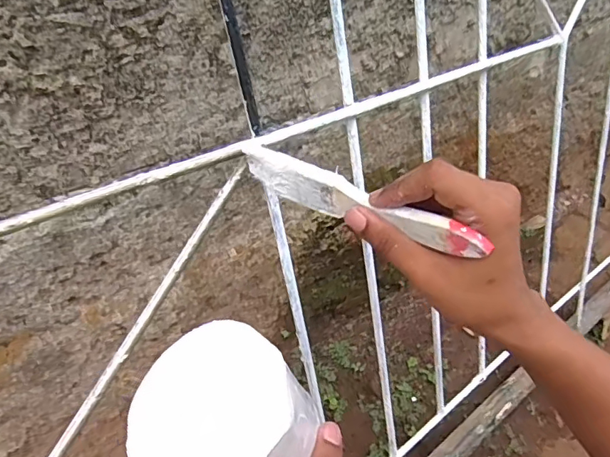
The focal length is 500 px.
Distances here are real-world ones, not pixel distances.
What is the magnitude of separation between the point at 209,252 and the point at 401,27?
483 mm

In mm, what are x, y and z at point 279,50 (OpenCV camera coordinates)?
(-33, -249, 711)

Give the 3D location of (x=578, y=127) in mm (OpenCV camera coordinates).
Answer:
(757, -282, 1307)

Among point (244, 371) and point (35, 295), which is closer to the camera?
point (244, 371)

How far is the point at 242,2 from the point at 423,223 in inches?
18.86

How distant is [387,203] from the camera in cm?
29.2

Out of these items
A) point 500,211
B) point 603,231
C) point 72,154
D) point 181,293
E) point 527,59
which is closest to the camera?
point 500,211

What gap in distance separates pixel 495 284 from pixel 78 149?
0.524 meters

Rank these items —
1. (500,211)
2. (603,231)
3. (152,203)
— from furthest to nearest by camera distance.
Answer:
1. (603,231)
2. (152,203)
3. (500,211)

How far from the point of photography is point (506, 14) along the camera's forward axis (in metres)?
0.962

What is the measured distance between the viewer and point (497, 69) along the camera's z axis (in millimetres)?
1042

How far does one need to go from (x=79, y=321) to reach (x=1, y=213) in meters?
0.188

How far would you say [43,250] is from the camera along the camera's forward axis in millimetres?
645

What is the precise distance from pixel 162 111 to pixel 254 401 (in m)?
0.493

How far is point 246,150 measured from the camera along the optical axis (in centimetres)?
34.4

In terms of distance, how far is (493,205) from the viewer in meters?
0.268

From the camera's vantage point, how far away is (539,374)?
1.055 ft

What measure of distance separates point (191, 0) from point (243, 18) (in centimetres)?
7.0

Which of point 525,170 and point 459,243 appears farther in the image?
point 525,170

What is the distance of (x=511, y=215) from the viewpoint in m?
0.276

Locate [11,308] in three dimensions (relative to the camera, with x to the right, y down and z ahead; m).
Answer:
(-0.364, 0.101, 0.667)

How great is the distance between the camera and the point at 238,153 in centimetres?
34.5

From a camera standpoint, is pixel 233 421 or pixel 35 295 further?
pixel 35 295
